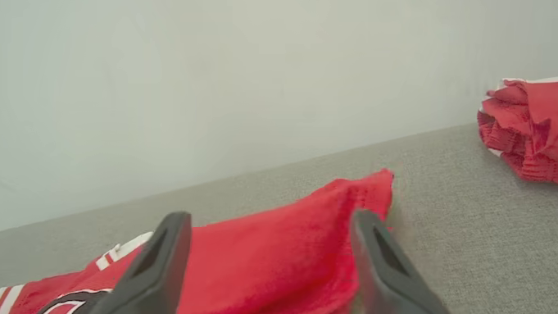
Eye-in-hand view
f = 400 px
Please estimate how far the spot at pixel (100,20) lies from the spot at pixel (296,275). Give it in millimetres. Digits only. 469
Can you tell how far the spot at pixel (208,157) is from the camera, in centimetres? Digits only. 59.4
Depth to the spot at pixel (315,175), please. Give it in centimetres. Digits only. 36.9
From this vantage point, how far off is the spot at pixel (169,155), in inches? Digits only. 23.8
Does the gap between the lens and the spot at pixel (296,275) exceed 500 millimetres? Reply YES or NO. NO
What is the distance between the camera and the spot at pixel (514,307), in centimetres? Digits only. 18.4
